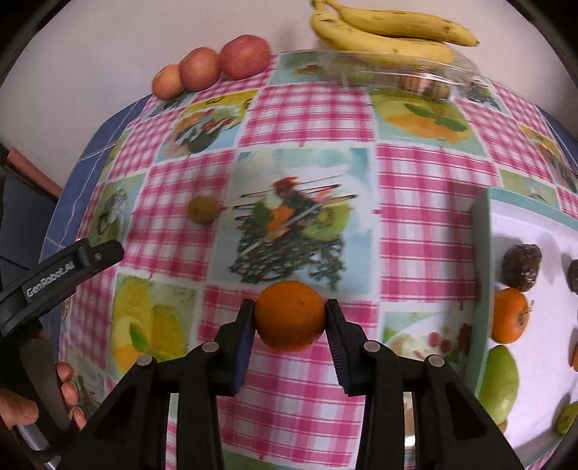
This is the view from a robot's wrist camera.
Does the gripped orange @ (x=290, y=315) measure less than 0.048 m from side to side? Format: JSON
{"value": true}
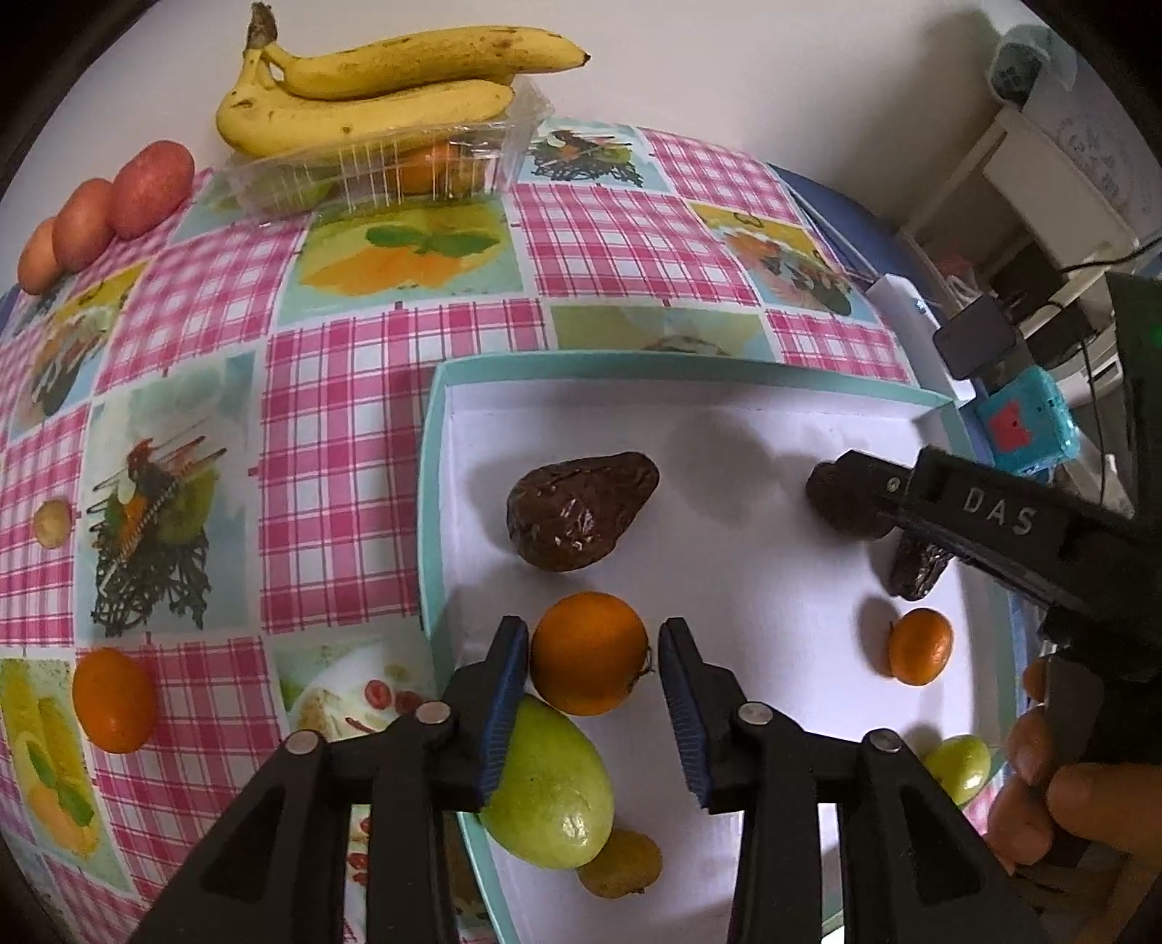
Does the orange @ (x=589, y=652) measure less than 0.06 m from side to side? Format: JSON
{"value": true}
